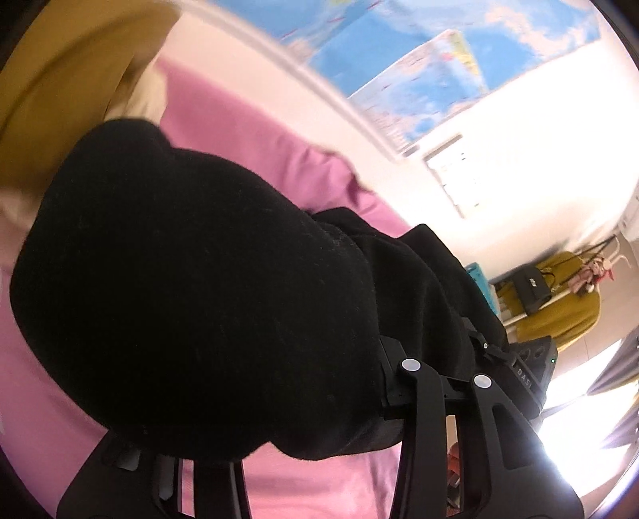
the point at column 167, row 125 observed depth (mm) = 258
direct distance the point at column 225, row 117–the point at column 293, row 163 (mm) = 127
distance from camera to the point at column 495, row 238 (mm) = 641
